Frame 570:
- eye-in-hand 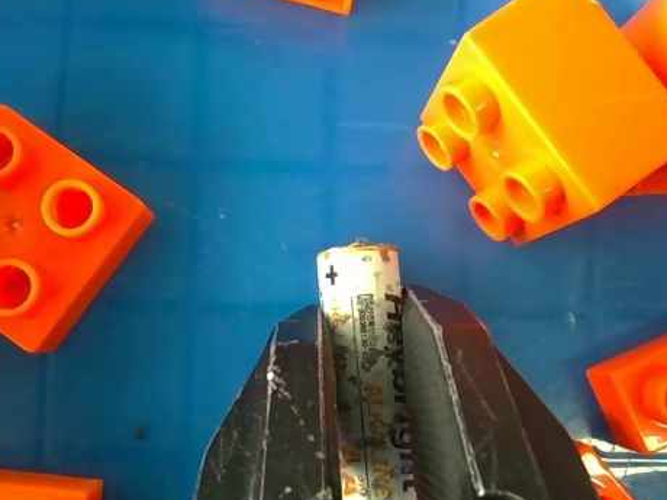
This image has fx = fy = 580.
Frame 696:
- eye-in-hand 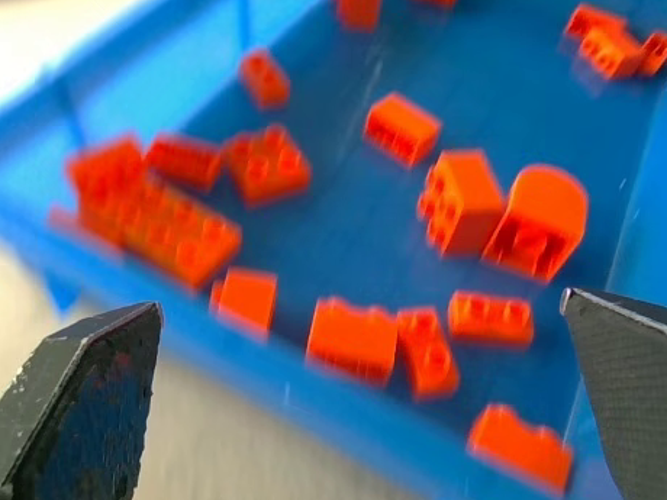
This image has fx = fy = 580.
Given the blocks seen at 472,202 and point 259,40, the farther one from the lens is point 259,40.
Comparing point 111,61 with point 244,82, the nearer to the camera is point 111,61.
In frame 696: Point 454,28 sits 36 centimeters from the camera.
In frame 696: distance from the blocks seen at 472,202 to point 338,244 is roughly 5 centimeters
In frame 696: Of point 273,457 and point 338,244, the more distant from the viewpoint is point 338,244.
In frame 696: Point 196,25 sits 26 centimeters from the camera.
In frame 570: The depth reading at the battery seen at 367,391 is 9 centimeters.
